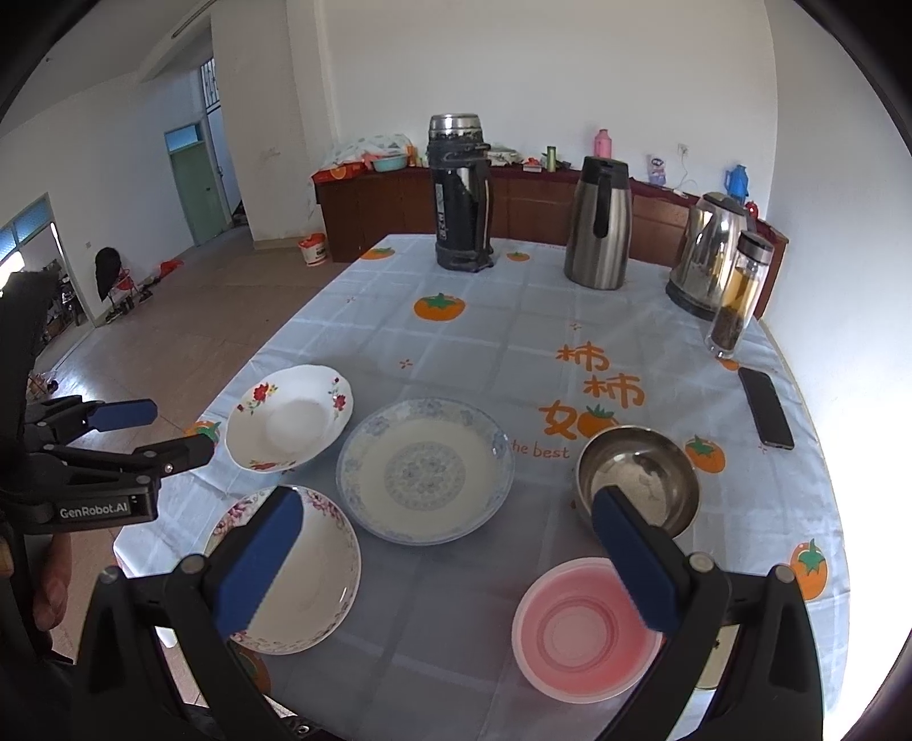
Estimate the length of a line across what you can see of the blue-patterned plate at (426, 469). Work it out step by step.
Real span ~ 17.8 cm
Opposite edges: (336, 471), (513, 471)
Span in the image = 513 - 336 = 177 px
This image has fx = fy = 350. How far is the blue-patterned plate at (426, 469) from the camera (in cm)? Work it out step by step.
Distance = focal length * real span / span in the image = 350 * 17.8 / 177 = 35.2 cm
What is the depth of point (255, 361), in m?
0.542
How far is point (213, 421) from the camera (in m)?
0.444
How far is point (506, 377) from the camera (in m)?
0.465
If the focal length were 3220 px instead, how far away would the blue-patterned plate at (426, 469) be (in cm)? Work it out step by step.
Distance = focal length * real span / span in the image = 3220 * 17.8 / 177 = 323.8 cm
